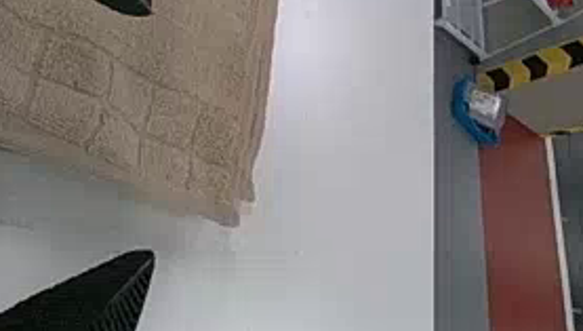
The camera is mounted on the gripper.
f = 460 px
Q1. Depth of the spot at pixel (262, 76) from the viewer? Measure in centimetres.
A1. Roughly 31 cm.

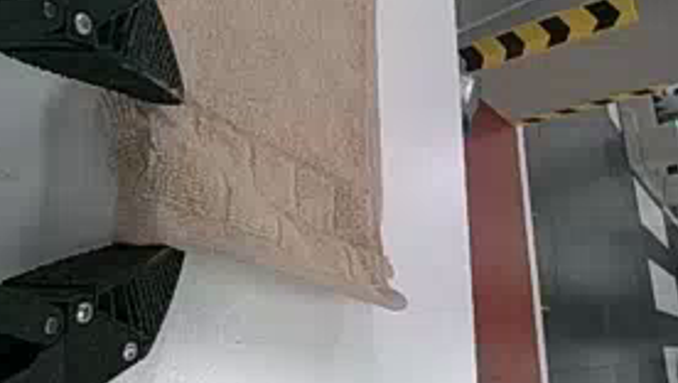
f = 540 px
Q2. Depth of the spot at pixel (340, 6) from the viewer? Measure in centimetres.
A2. Roughly 32 cm.

